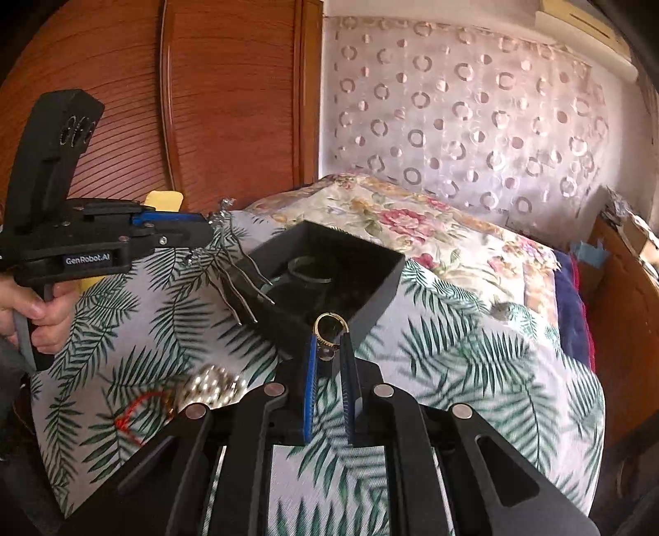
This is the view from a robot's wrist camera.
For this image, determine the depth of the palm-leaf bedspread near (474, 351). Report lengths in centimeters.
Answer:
21.3 centimetres
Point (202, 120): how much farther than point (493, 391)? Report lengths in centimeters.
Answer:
55.9 centimetres
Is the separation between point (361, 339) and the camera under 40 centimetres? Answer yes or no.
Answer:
yes
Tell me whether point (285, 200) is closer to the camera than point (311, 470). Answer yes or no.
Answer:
no
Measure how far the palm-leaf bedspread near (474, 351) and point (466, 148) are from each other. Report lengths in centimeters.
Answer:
183.5 centimetres
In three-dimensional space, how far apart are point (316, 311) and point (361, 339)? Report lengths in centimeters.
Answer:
5.4 centimetres
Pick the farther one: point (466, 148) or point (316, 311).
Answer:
point (466, 148)
